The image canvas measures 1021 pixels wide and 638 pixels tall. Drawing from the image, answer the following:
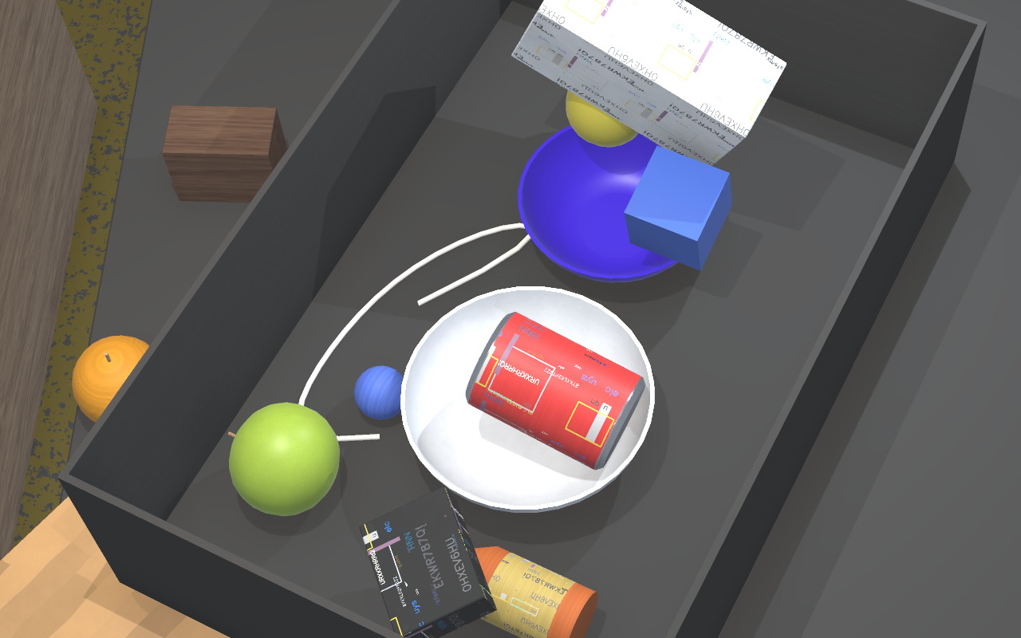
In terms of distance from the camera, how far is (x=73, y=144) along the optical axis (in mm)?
2395

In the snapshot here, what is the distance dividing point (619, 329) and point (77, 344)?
1.099 meters

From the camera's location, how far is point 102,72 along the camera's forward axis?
99.44 inches

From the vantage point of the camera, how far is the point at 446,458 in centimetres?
138.0

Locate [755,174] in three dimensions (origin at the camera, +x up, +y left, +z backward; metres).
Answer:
(0.115, -0.195, -1.515)

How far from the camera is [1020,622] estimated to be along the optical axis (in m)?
1.315

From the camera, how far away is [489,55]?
1593 mm

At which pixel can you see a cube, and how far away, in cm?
(679, 207), 137.5 cm

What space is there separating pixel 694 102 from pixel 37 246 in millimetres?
1161

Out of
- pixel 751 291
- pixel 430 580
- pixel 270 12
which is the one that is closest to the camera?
pixel 430 580

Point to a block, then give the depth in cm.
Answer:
(222,151), 148.1 cm

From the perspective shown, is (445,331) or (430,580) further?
(445,331)

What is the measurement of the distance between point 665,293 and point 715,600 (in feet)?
0.994

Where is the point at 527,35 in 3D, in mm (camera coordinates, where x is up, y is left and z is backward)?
(203, -12, -1365)

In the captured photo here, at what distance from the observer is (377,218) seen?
151.5 centimetres

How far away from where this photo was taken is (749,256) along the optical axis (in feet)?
4.842

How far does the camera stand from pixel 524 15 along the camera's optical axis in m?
1.613

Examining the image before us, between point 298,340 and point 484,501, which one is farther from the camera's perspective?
point 298,340

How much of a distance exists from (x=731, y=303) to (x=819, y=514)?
18.4 cm
